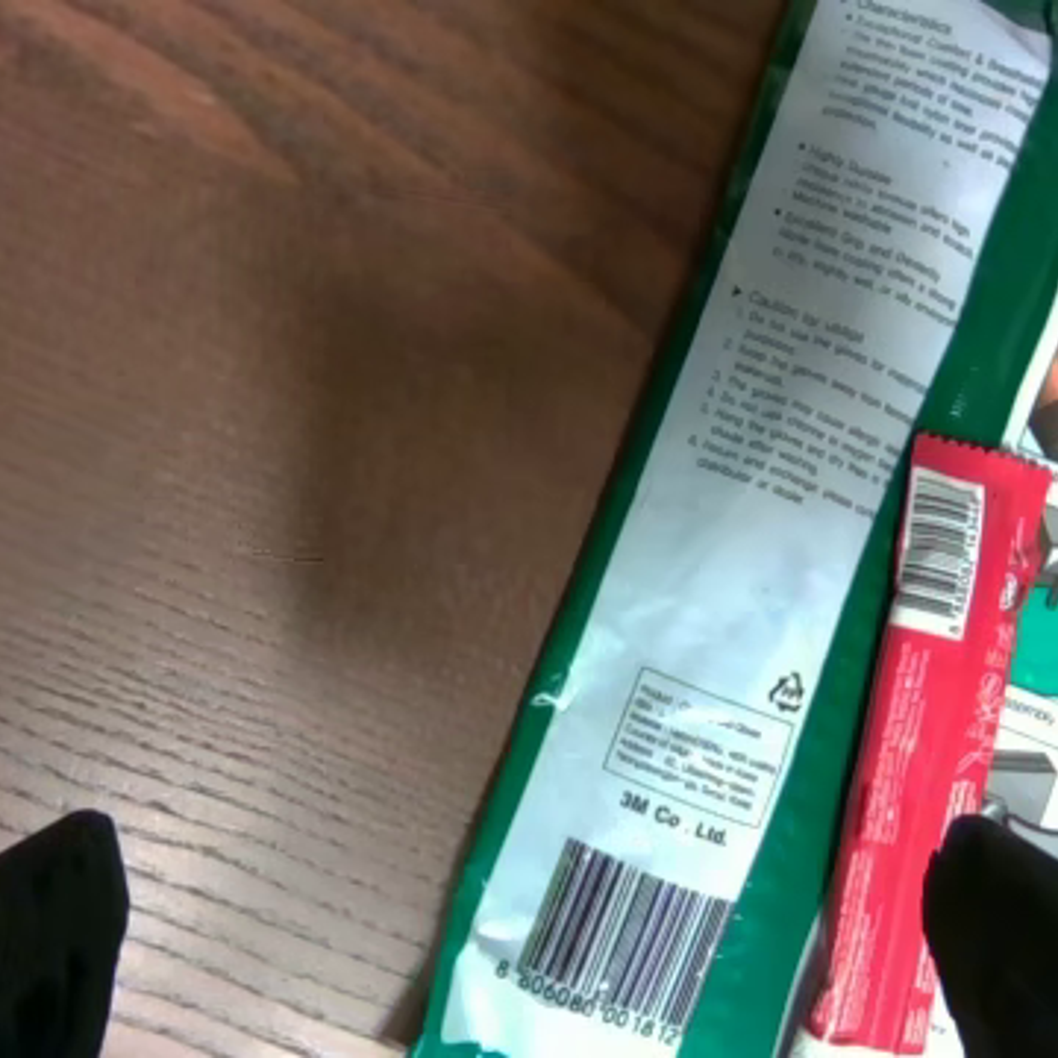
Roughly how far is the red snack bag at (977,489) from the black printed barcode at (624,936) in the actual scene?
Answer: around 0.116 m
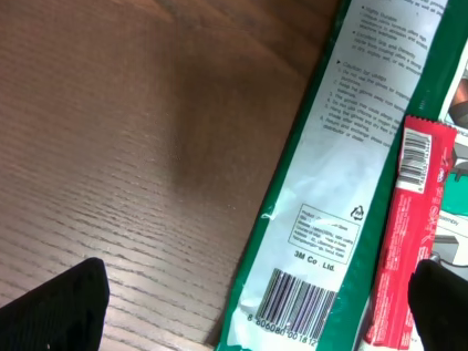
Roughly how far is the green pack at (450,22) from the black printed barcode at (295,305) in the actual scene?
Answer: around 0.178 m
